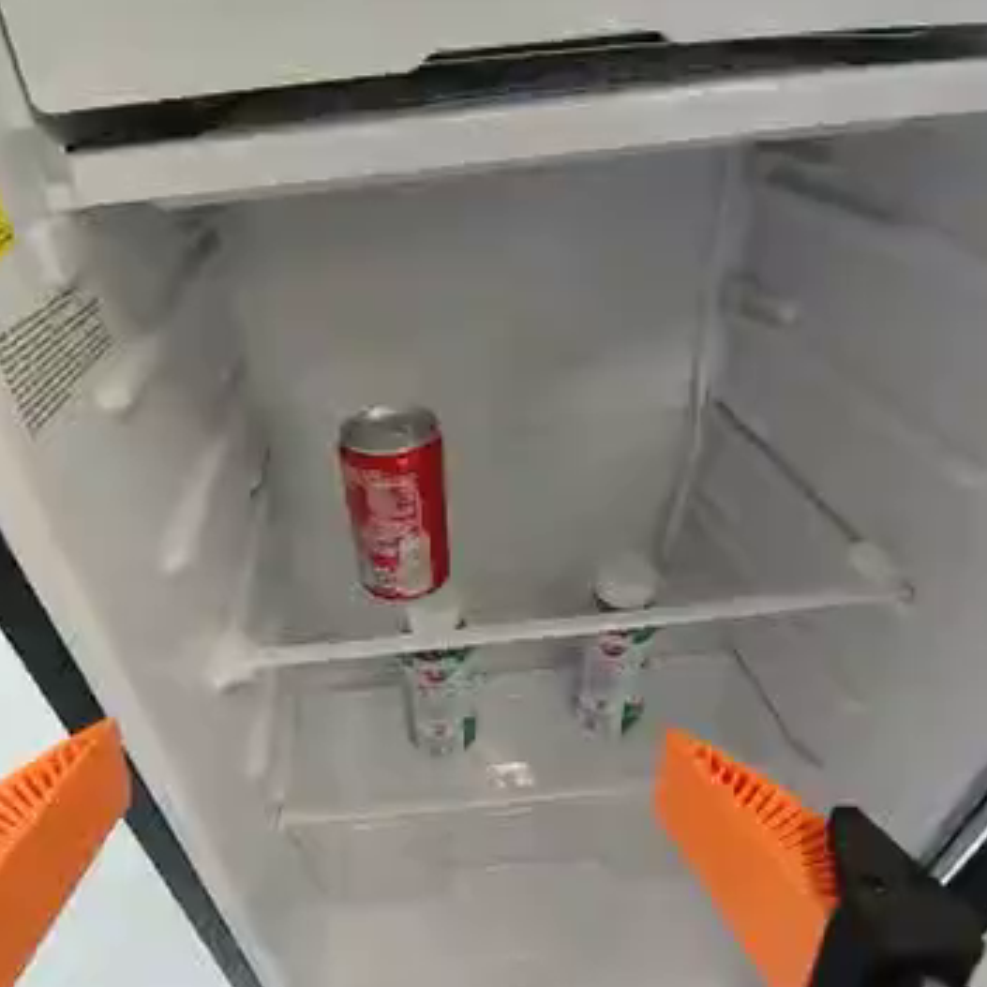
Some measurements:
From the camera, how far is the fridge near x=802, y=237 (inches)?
16.9 inches
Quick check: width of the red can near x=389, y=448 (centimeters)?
5.3 centimeters
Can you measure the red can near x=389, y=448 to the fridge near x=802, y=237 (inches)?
12.5 inches
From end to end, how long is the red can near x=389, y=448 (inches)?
4.4 inches
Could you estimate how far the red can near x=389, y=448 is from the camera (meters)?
0.350 meters
